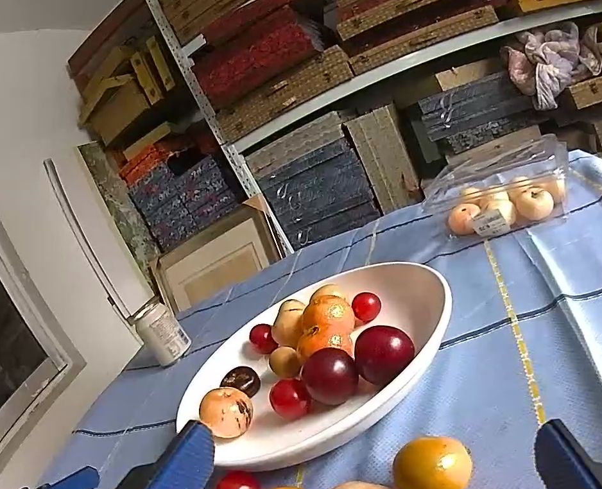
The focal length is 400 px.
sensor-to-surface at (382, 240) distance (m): 0.572
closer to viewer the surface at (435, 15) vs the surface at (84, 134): surface at (435, 15)
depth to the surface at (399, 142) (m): 1.361
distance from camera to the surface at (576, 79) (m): 0.946
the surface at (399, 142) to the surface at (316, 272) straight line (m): 0.922
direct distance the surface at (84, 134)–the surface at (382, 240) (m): 1.761
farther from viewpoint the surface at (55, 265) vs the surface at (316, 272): surface at (55, 265)
